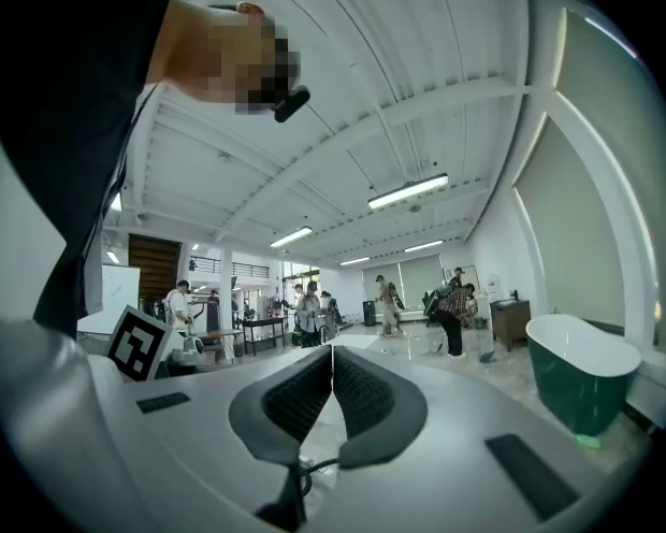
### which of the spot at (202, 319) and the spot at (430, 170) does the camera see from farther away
The spot at (202, 319), I'd say.

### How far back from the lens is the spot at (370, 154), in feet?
Maybe 6 feet.

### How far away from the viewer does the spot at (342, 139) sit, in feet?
Roughly 5 feet from the viewpoint.

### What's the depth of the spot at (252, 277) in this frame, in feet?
About 17 feet from the camera.

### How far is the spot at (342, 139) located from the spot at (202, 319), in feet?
It comes to 14 feet.

